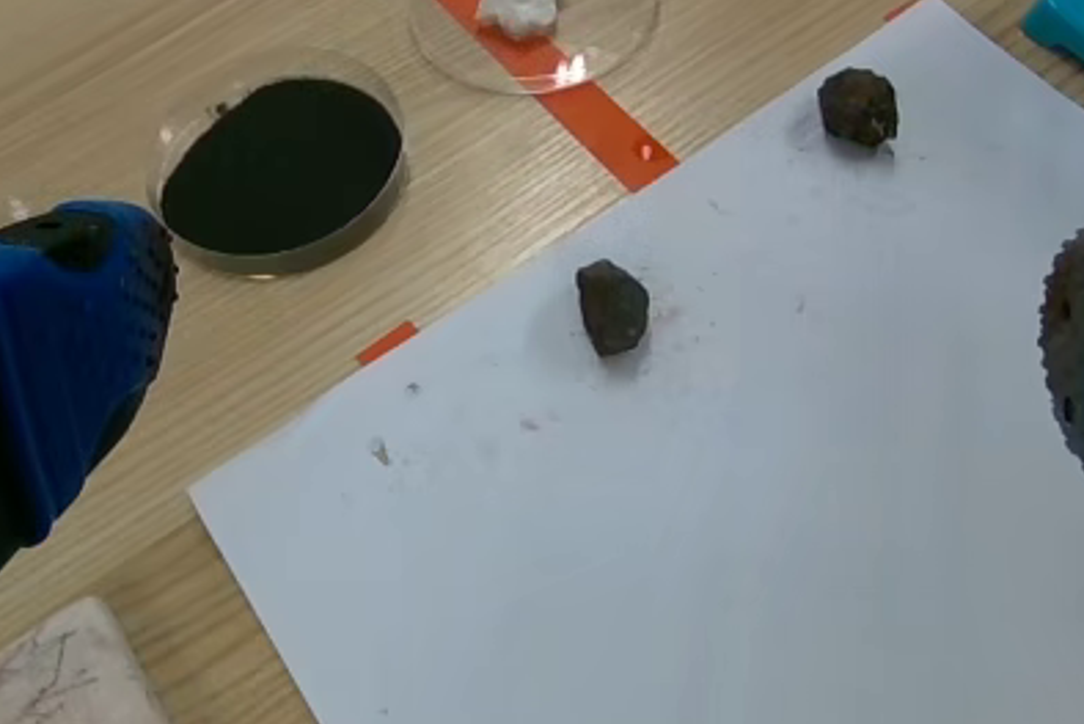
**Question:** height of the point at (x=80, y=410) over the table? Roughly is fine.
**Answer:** 0.19 m.

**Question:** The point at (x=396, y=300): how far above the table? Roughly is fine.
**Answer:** 0.00 m.

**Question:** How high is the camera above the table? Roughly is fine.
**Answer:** 0.28 m.

